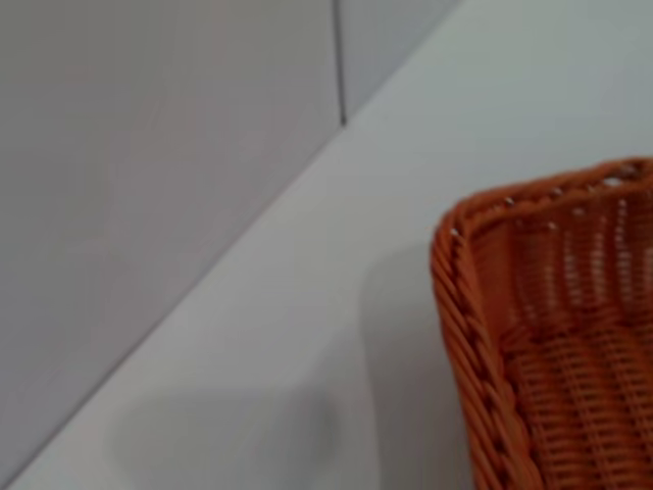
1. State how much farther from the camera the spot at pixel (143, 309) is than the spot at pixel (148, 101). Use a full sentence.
From the viewpoint, the spot at pixel (143, 309) is farther than the spot at pixel (148, 101) by approximately 7.5 cm.
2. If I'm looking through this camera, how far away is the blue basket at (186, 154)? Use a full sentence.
I can't see the blue basket here.
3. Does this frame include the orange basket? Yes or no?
yes
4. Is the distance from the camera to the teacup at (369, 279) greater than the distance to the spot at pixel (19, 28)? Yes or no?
I can't find the teacup in this picture.
